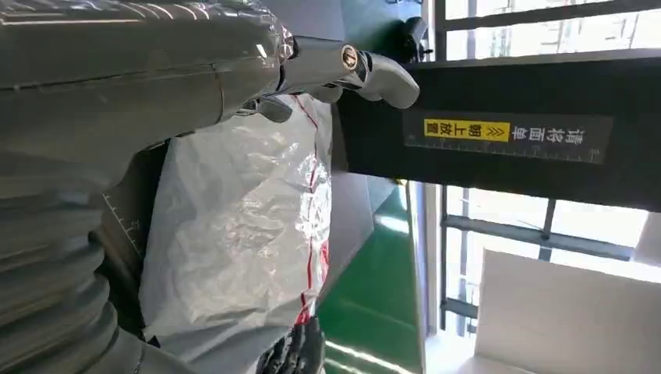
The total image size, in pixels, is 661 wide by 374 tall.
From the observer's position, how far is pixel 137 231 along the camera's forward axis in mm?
205

